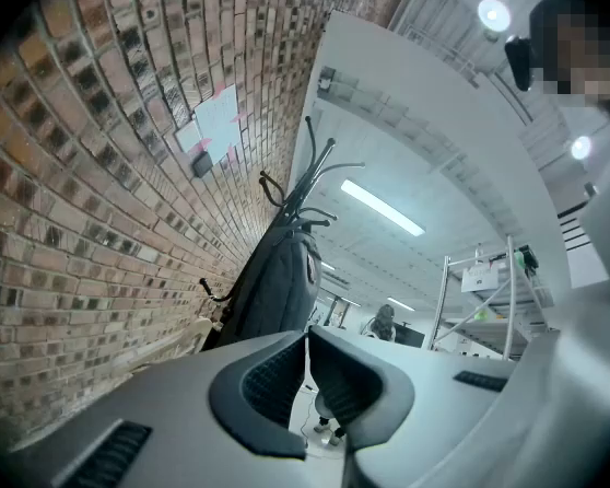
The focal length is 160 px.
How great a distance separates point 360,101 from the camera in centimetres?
123.7

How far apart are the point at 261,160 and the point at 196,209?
60.9cm

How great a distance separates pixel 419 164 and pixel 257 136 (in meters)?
1.550

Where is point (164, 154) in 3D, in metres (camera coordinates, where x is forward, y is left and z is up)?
(0.399, 0.449, 0.289)

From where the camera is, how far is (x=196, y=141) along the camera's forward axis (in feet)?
1.613

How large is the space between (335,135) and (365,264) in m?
3.105

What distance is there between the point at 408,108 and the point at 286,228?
166.9cm

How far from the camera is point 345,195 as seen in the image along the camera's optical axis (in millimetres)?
2492

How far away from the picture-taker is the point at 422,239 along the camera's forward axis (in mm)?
2379

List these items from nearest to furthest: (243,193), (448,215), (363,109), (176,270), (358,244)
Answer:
1. (176,270)
2. (243,193)
3. (363,109)
4. (448,215)
5. (358,244)

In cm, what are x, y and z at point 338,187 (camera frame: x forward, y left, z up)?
(242.4, -50.6, 86.2)

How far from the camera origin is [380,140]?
4.582ft

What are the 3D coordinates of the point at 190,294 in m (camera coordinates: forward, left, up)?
(1.032, 0.833, -0.366)

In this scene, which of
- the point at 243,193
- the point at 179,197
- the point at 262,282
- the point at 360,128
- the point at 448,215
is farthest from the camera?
the point at 448,215

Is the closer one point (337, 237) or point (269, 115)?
point (269, 115)

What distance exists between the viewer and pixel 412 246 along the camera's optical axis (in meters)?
2.669

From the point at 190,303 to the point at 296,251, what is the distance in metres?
1.228

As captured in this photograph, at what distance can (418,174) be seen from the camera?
5.149 feet

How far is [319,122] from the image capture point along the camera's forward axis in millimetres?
1626

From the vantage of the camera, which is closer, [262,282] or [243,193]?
[262,282]

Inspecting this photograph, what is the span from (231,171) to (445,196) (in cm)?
220.1

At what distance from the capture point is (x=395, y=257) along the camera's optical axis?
324.9 cm

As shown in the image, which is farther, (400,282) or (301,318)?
(400,282)
